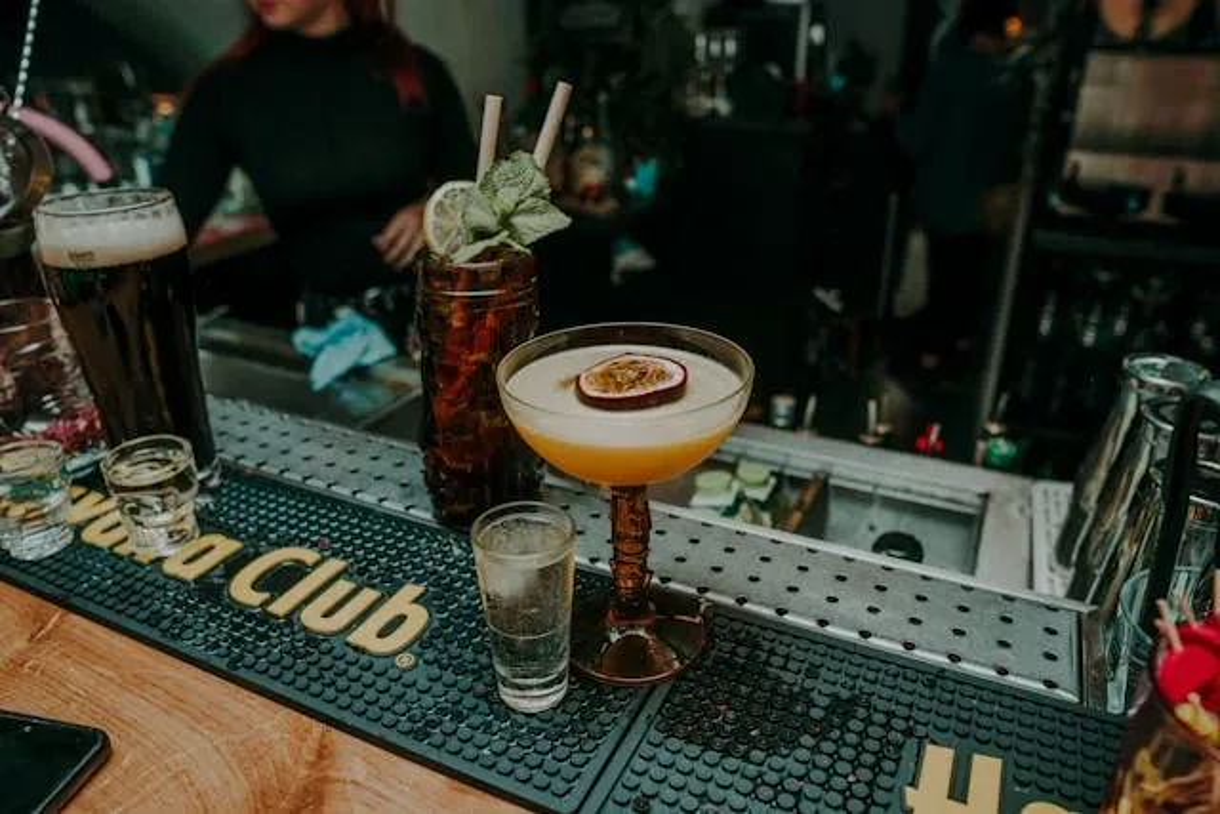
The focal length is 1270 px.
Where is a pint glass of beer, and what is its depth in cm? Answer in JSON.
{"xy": [130, 311], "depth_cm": 64.9}
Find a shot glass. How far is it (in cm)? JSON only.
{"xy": [527, 599], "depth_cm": 51.2}
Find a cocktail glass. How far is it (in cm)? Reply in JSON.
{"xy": [630, 469], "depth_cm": 52.3}
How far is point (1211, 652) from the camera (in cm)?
42.6
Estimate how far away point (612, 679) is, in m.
0.536
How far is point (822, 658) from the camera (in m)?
0.548
